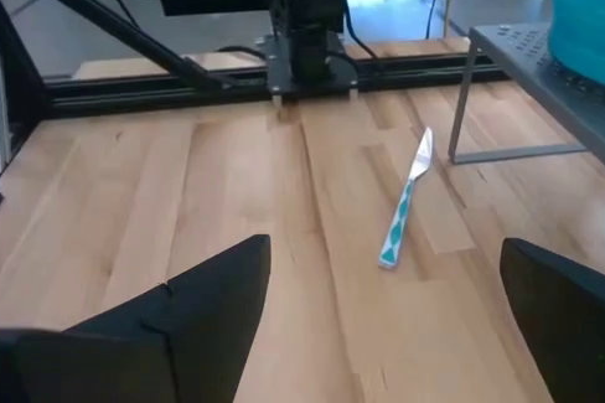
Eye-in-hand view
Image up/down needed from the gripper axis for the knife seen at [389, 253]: Down
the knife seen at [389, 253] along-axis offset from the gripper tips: 207 mm
